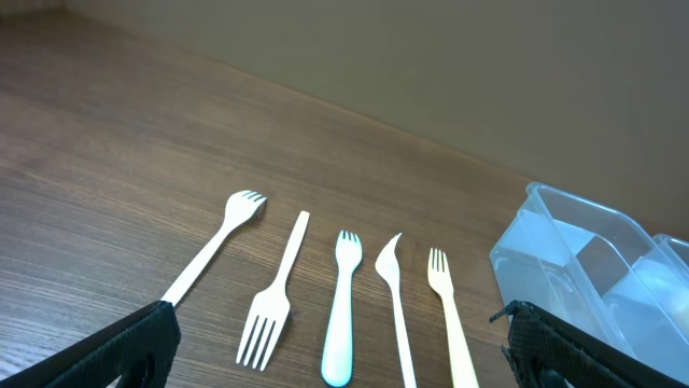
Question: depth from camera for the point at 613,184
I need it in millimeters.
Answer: 621

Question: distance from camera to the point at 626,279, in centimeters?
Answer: 37.0

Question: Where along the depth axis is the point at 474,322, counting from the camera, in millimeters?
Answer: 325

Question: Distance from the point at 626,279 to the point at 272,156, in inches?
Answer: 16.5

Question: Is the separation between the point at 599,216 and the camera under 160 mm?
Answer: No

